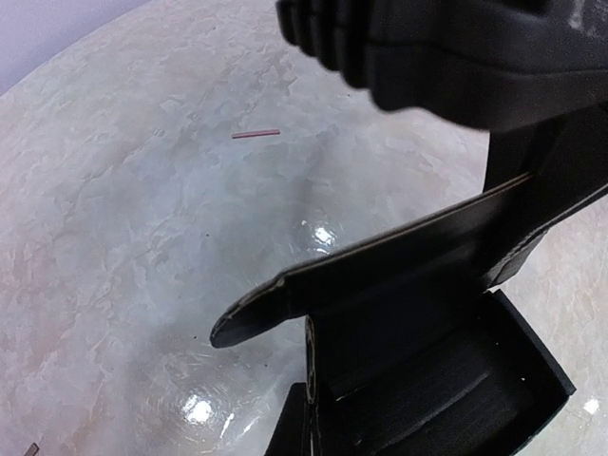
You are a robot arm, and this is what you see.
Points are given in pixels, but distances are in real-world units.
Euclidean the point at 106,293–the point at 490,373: 228 millimetres
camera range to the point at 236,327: 73 millimetres
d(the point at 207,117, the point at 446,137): 198 millimetres
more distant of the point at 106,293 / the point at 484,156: the point at 484,156
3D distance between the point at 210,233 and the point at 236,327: 131 millimetres
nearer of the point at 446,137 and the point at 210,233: the point at 210,233
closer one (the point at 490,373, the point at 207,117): the point at 490,373
